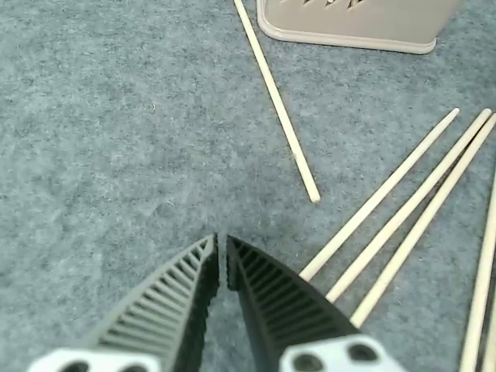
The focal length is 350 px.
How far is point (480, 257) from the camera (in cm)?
18.1
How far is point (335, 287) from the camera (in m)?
0.159
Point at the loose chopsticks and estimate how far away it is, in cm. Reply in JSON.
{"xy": [404, 210], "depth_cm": 17.9}
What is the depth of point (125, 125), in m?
0.180
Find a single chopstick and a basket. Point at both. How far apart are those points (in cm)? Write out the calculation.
Single chopstick: pixel (277, 100), depth ~ 19.6 cm
Basket: pixel (349, 27), depth ~ 21.3 cm
Gap across the image ~ 6.5 cm
Depth gap = 21.3 - 19.6 = 1.7 cm
Straight-line distance = sqrt(gap across the image**2 + depth gap**2) = sqrt(6.5**2 + 1.7**2) = 6.7 cm
